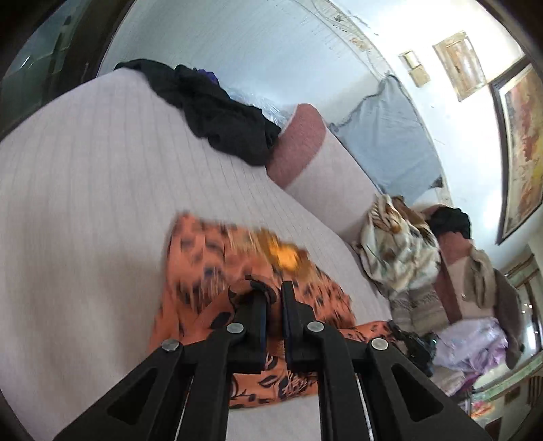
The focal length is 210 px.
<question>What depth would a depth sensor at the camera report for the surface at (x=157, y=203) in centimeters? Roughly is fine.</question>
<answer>Around 31 centimetres.</answer>
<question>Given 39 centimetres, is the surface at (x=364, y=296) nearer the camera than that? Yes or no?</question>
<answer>No.</answer>
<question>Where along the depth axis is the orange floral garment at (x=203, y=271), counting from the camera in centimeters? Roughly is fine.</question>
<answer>Around 28 centimetres.</answer>
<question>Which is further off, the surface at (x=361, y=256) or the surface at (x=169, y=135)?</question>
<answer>The surface at (x=361, y=256).</answer>
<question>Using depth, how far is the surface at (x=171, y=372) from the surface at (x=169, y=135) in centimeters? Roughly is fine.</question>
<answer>Around 48 centimetres.</answer>
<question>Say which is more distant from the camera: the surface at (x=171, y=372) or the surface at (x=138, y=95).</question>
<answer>The surface at (x=138, y=95).</answer>
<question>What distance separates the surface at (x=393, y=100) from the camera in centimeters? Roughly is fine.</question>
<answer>Around 62 centimetres.</answer>
